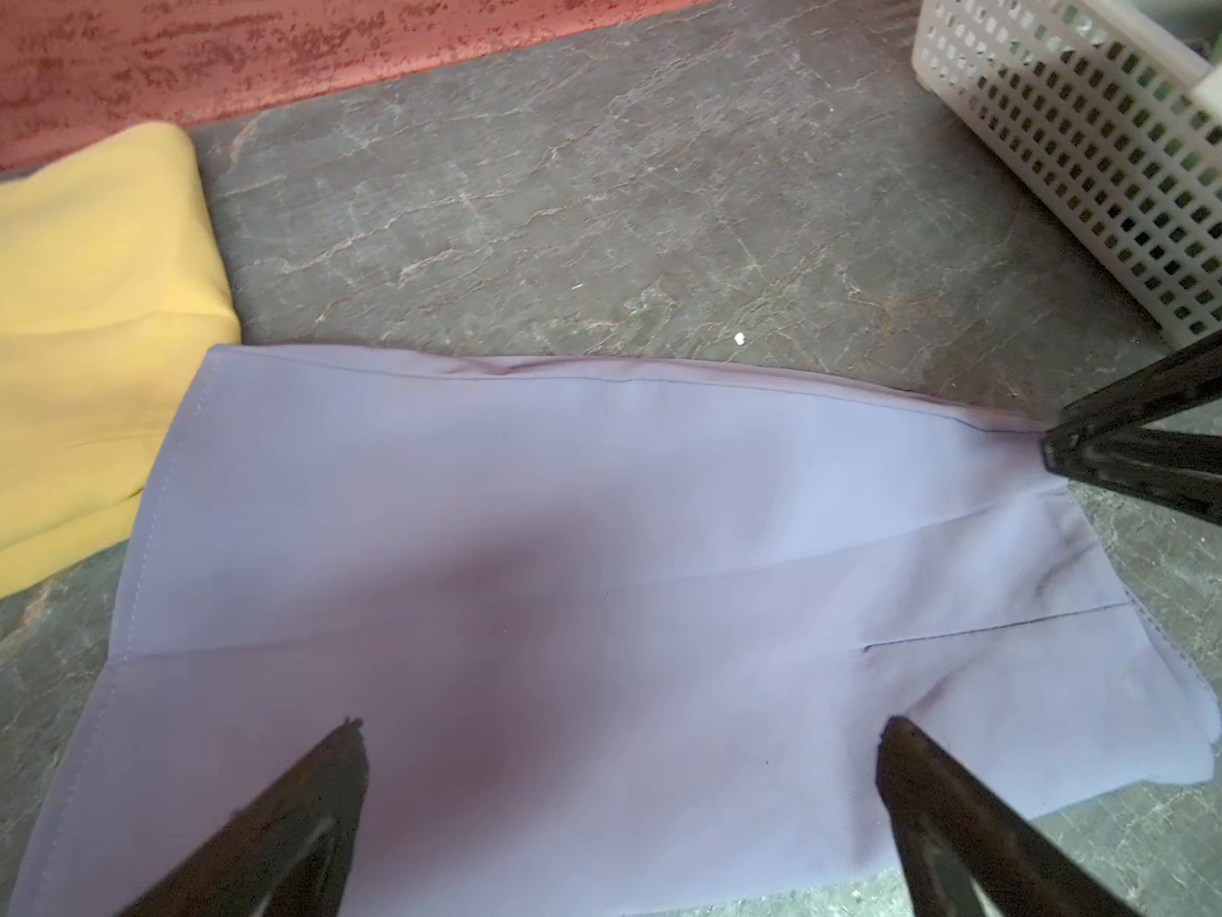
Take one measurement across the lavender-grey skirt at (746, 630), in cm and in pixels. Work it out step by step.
Real size ≈ 46.1 cm
Edge pixels: (111, 630), (1162, 630)
Size in pixels = 1162 - 111 = 1051 px
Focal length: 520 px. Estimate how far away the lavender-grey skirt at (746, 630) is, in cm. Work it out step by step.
Depth = focal length × real size / size in pixels = 520 × 46.1 / 1051 = 22.8 cm
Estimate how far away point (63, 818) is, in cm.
19.1
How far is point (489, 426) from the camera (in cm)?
26.3
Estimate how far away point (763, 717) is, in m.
0.216
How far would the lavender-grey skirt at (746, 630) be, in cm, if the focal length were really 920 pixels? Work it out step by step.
Depth = focal length × real size / size in pixels = 920 × 46.1 / 1051 = 40.4 cm
